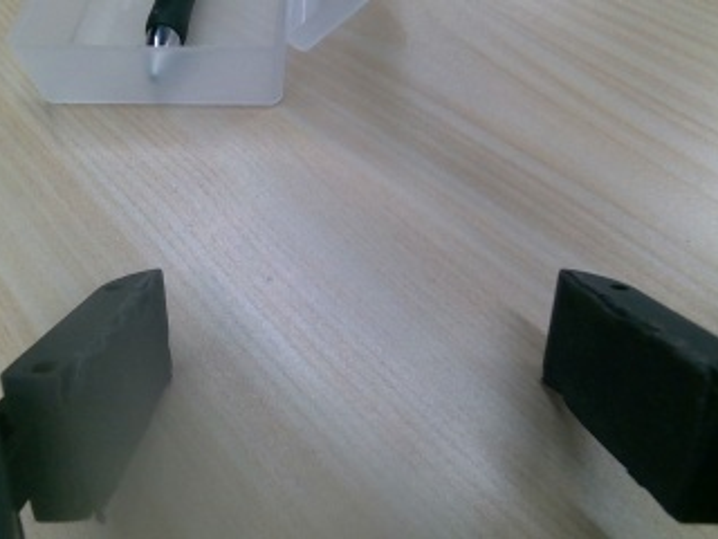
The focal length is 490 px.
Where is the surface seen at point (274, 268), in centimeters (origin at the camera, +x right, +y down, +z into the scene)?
(-2.0, 0.0, 11.3)

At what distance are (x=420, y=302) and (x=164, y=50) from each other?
0.089 meters

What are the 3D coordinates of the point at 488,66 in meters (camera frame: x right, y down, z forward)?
(0.039, -0.062, 0.153)

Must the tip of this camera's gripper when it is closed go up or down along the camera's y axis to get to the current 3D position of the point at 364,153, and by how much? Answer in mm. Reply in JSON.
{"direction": "up", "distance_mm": 37}

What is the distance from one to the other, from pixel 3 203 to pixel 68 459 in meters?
0.089

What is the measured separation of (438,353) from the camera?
10.6 cm

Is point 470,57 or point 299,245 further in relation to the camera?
point 470,57

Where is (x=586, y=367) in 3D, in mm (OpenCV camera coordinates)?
(37, 16, 83)

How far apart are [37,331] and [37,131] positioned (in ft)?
0.203

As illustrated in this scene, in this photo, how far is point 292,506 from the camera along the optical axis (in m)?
0.089

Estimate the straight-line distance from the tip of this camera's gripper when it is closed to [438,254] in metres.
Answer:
0.023

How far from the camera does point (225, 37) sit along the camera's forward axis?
151 mm

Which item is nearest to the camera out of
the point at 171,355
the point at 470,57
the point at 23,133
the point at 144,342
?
the point at 144,342

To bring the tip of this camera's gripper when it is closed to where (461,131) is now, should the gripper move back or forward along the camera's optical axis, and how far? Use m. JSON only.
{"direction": "forward", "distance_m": 0.026}

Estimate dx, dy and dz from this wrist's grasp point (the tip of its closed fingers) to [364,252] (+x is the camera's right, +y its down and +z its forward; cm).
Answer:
(0.2, -1.0, 0.4)

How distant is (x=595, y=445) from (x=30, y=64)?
0.161 m

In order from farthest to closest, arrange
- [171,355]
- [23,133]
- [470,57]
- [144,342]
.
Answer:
[470,57]
[23,133]
[171,355]
[144,342]

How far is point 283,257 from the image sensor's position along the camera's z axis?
4.50 inches

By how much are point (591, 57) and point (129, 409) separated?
0.163 meters

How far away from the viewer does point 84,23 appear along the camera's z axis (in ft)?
0.496

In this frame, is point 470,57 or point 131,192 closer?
point 131,192

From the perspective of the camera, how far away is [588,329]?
3.23 inches

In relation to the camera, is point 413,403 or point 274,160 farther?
point 274,160

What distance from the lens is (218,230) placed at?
0.117 m

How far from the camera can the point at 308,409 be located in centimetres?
9.8

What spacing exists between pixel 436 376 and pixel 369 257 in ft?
0.103

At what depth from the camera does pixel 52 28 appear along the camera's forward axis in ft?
0.465
